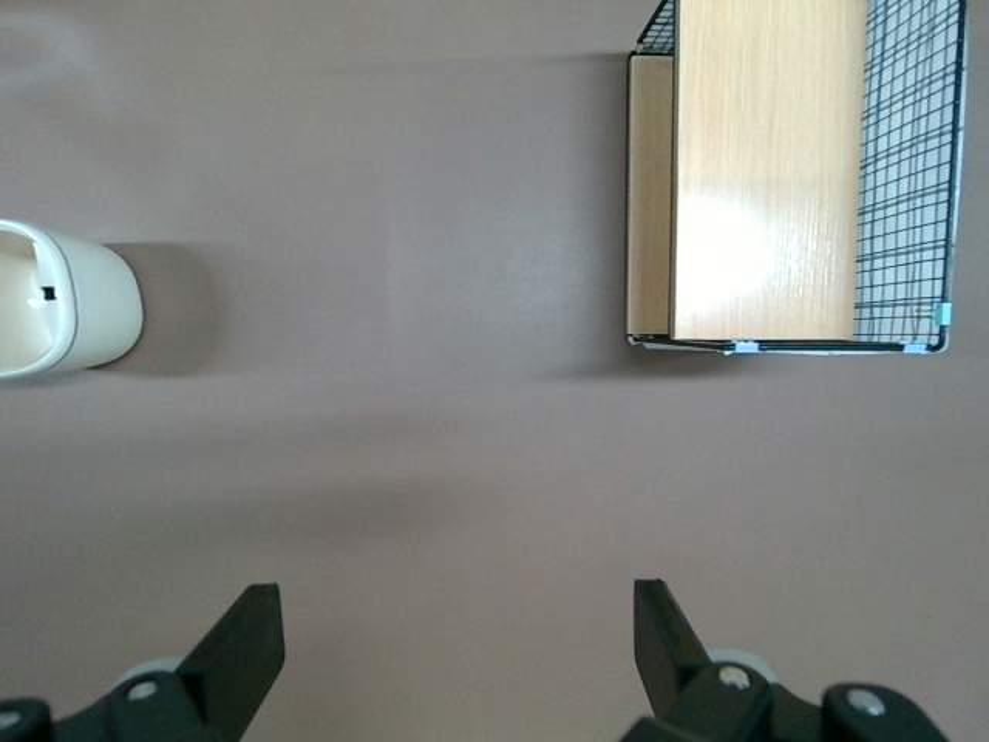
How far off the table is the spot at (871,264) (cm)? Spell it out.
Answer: Seventeen centimetres.
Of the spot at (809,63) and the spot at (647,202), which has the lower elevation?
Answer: The spot at (647,202).
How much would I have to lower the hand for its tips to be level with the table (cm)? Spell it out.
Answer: Forty-nine centimetres.
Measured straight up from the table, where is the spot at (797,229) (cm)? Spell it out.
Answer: Sixteen centimetres.
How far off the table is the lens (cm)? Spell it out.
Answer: Sixty-four centimetres.
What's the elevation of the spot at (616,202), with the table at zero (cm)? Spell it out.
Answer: Zero centimetres.
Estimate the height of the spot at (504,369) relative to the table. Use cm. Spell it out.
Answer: Zero centimetres.
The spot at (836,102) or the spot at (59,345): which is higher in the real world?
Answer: The spot at (836,102).
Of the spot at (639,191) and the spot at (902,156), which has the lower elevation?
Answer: The spot at (639,191).
